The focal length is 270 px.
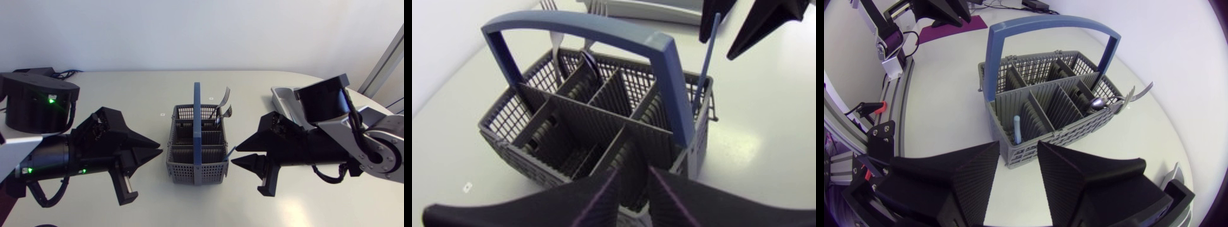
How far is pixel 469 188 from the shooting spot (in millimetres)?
376

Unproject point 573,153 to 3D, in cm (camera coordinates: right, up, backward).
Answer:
(-5.2, -5.0, -33.3)

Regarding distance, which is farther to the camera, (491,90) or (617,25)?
(491,90)

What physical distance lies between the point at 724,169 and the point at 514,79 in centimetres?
27.6

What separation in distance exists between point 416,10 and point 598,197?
2.403 ft

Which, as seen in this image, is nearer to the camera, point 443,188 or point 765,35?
point 765,35

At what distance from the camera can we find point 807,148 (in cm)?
28.0

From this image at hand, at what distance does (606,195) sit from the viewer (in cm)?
7.8

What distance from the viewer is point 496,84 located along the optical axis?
0.547 metres

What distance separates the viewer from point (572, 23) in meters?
0.169

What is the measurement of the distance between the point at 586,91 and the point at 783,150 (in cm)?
26.2

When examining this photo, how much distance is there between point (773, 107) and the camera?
13.23 inches

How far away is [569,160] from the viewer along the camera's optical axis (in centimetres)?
32.8

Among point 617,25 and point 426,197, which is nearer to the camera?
point 617,25

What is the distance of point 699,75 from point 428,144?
55.0 centimetres

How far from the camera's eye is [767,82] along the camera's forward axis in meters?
0.370

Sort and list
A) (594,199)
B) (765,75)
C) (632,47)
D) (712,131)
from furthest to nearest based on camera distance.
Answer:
(765,75) → (712,131) → (632,47) → (594,199)

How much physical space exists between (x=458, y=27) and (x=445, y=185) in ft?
1.516

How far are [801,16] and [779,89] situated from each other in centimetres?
20.7

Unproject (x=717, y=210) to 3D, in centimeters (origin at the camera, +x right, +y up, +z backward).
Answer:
(2.2, -2.1, -5.2)

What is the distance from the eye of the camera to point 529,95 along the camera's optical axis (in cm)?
31.5

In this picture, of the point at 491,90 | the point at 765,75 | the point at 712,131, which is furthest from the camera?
the point at 491,90

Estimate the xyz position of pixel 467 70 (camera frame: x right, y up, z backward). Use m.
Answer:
(-0.394, 0.111, -0.639)
